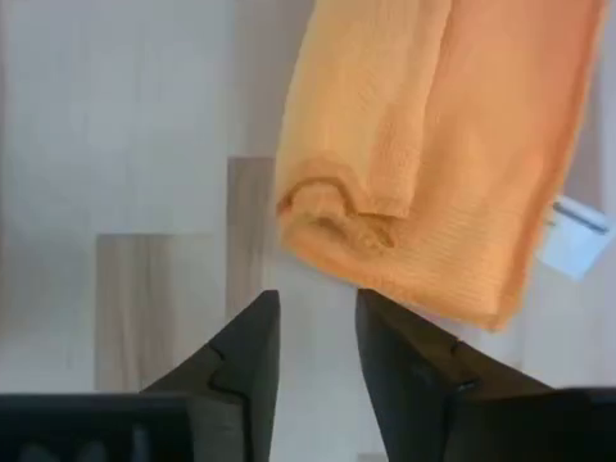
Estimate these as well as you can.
How far does the white tag at (578, 238) lie from the point of view of this shot? Measure in cm.
Answer:
It's 14.3 centimeters away.
How wide is the white tag at (578, 238) from the gripper's point of view? Measure in cm.
Answer:
That'd be about 2.1 centimeters.
